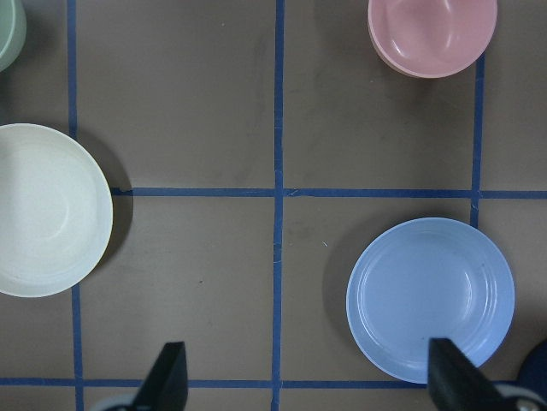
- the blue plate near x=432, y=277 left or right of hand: right
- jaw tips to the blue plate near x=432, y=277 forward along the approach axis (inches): 12.6
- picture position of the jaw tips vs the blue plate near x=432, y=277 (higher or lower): lower
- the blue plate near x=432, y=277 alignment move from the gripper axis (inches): right: 7.0, down: 2.6
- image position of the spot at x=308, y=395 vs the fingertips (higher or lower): lower
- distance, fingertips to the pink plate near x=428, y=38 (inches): 16.7
